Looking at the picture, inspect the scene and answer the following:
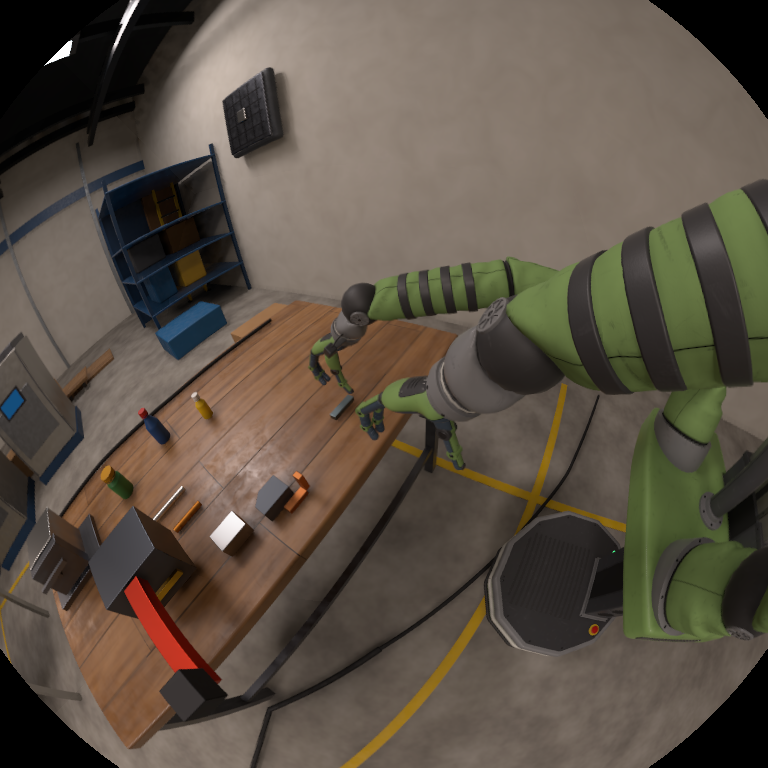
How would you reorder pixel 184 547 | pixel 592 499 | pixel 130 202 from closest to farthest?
pixel 184 547
pixel 592 499
pixel 130 202

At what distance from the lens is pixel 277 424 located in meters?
0.70

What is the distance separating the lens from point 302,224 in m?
2.65

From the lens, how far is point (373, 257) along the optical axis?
2512mm

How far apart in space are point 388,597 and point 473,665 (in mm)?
515

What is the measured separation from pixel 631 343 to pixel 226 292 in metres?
5.03

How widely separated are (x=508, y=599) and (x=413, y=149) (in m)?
2.73

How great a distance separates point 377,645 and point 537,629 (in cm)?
66.0

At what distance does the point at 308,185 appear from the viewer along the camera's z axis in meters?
2.27

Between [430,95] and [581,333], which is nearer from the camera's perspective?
[581,333]

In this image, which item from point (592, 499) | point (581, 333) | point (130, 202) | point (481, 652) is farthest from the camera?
point (130, 202)

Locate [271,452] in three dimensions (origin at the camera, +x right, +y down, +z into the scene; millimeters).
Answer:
(-275, 167, 635)

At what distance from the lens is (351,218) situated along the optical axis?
2327mm

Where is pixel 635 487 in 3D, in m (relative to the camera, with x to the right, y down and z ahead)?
(0.512, 0.211, 0.381)

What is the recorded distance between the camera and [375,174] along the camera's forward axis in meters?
1.91

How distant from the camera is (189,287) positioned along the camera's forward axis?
3.17m

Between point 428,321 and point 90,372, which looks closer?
point 428,321

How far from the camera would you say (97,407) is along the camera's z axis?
2212mm

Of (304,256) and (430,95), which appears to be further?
(304,256)

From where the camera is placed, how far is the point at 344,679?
0.71m

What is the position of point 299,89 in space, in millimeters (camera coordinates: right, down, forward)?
(-791, -2756, 1495)

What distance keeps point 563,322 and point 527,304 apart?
3.4cm

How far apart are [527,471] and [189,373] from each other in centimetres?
305.5
